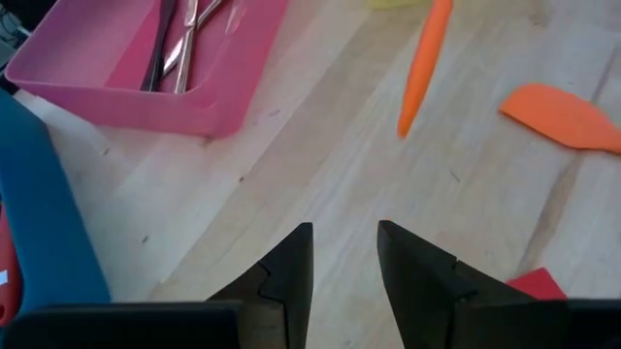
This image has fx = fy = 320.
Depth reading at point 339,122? 24.7 cm
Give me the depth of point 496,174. 20.6 cm
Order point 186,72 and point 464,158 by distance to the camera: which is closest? point 464,158
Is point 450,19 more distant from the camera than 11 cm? yes
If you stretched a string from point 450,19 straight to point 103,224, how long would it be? 33.6 cm
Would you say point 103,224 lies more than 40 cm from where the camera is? no
